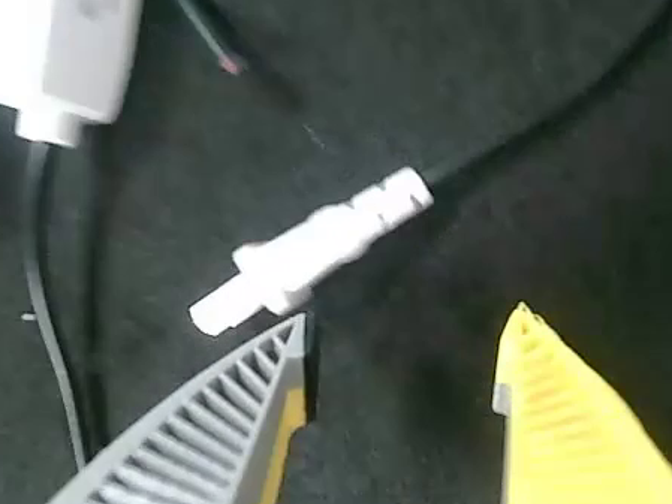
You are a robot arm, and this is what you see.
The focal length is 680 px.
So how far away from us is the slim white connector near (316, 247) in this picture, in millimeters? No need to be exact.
136 millimetres
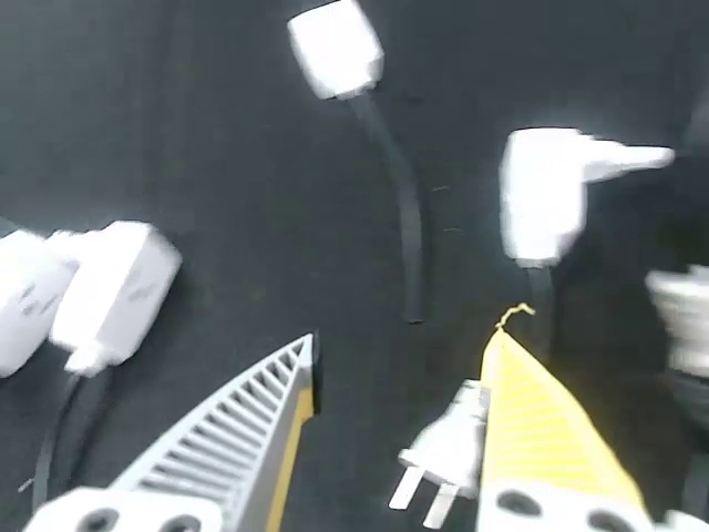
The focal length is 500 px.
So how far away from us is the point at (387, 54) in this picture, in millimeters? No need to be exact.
279 millimetres
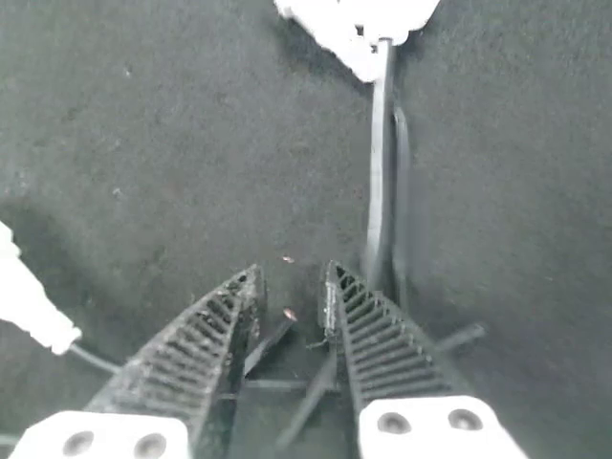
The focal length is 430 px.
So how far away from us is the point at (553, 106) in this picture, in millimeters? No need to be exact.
147 millimetres
